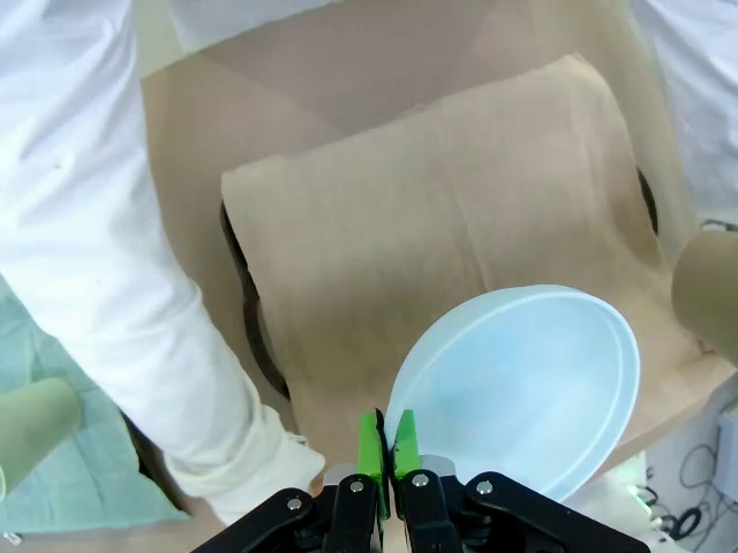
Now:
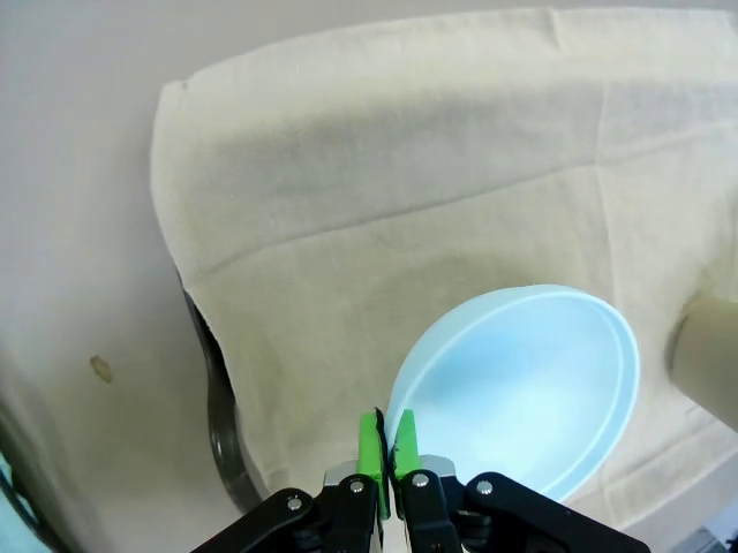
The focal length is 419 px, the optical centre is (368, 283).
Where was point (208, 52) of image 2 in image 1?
[230, 141]
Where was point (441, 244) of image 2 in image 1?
[353, 219]
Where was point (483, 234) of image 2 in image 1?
[375, 211]
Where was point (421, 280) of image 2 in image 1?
[346, 239]
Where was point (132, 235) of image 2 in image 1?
[200, 233]
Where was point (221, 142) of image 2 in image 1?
[242, 182]
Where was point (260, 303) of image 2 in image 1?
[265, 255]
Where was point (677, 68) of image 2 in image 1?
[498, 91]
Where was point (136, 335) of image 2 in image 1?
[204, 286]
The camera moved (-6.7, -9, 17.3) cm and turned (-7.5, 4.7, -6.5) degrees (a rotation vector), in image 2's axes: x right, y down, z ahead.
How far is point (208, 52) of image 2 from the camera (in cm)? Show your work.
In image 1: (230, 141)
Lens distortion: too large to triangulate
Estimated depth ≈ 16.0 cm
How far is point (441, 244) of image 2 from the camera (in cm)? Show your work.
In image 1: (353, 219)
Lens distortion: small
Corrected for the turn = (353, 219) rotated by (7.5, -4.7, 6.5) degrees = (328, 158)
Shift in x = 328 - 441 = -113 px
Pixels from centre = 328 - 368 = -40 px
Depth = (focal length * move right - pixels from centre * move ahead) / shift = (419 * (-6.7) - (-40) * 17.3) / (-113) = (-2807.3 - (-692)) / (-113) = -2115.3 / (-113) = 18.7 cm
